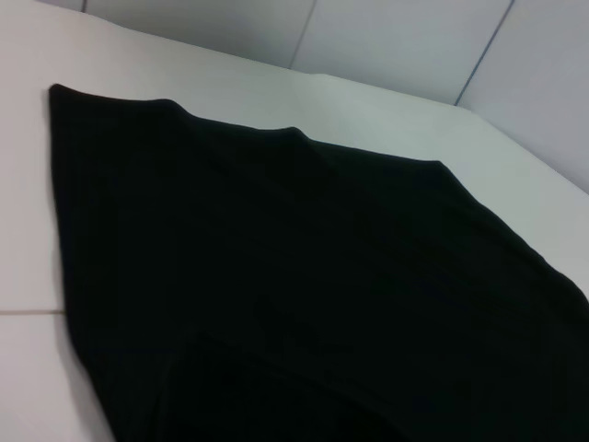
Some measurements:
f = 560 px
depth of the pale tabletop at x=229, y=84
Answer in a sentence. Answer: In camera coordinates, the pale tabletop at x=229, y=84 has a depth of 759 mm.
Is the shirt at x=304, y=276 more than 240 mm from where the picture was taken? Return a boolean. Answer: True
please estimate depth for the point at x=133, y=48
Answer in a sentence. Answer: The z-distance from the camera to the point at x=133, y=48 is 736 mm.
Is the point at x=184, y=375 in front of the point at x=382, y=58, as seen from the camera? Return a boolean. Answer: True
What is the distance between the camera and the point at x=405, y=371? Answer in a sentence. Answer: The point at x=405, y=371 lies at roughly 385 mm from the camera.
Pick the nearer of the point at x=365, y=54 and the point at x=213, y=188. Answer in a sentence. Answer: Measured from the camera, the closer of the point at x=365, y=54 and the point at x=213, y=188 is the point at x=213, y=188.
